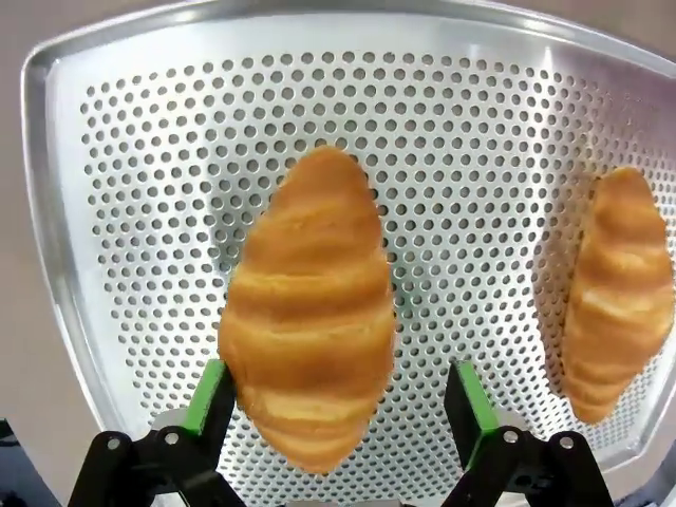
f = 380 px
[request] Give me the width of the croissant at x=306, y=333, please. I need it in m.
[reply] 0.063 metres
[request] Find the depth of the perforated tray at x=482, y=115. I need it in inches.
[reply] 5.8 inches
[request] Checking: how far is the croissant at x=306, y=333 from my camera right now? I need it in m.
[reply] 0.123 metres
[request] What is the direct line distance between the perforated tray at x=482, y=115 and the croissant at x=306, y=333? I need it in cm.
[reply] 11.4 centimetres
